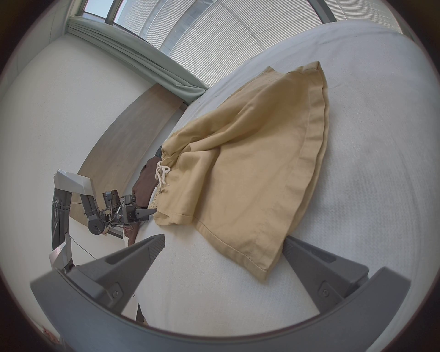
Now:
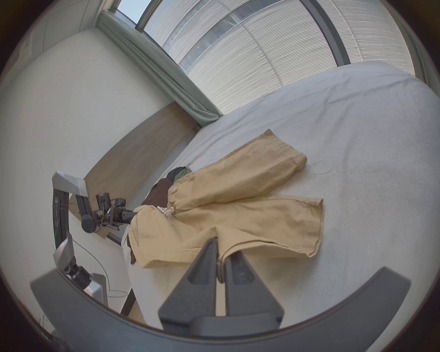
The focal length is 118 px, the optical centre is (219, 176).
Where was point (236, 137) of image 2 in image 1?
[224, 95]
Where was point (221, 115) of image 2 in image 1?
[208, 88]
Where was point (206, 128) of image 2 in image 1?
[193, 103]
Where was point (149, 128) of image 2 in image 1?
[133, 114]
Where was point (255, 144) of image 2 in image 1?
[245, 89]
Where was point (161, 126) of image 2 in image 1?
[146, 109]
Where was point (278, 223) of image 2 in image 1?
[293, 147]
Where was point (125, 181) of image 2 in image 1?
[117, 171]
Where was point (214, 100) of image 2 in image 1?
[198, 74]
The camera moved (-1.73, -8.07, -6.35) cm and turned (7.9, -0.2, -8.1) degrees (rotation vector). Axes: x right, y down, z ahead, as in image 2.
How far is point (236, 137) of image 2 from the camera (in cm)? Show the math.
Match in image 1: (224, 95)
Lens distortion: too large to triangulate
Estimated depth: about 53.4 cm
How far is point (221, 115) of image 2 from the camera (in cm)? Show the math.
Match in image 1: (208, 88)
Lens distortion: too large to triangulate
Estimated depth: about 122.7 cm
